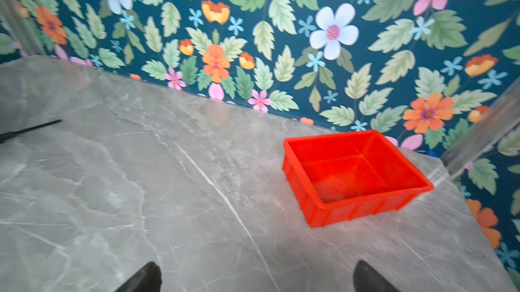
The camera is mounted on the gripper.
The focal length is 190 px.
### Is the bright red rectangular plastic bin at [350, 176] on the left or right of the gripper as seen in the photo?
The bright red rectangular plastic bin at [350, 176]? right.

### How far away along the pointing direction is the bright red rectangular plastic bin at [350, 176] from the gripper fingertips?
Still 245mm.

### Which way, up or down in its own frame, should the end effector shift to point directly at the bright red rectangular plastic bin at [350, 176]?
You'd move down.

